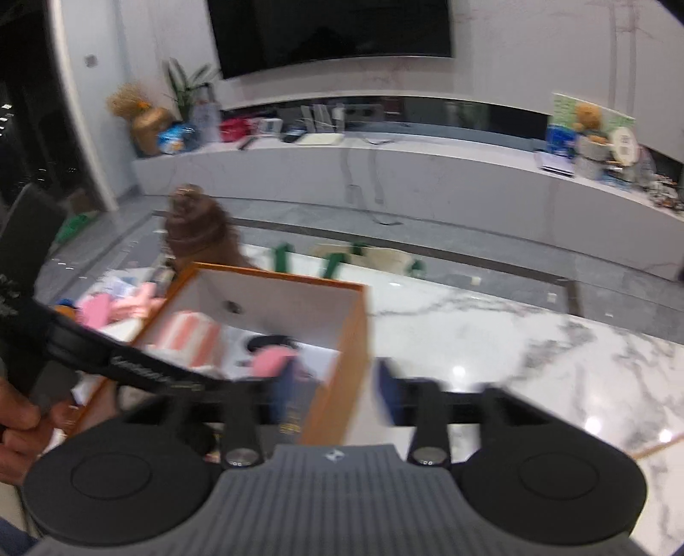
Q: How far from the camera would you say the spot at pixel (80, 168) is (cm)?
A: The spot at pixel (80, 168) sits about 192.1 cm away.
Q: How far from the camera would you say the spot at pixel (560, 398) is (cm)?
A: The spot at pixel (560, 398) sits about 28.7 cm away.
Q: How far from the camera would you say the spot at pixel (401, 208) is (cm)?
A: The spot at pixel (401, 208) sits about 134.6 cm away.
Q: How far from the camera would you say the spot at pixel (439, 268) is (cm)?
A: The spot at pixel (439, 268) sits about 109.5 cm away.
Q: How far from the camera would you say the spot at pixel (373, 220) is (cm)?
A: The spot at pixel (373, 220) sits about 136.9 cm away.
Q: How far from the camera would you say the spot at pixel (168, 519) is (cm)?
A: The spot at pixel (168, 519) sits about 3.6 cm away.
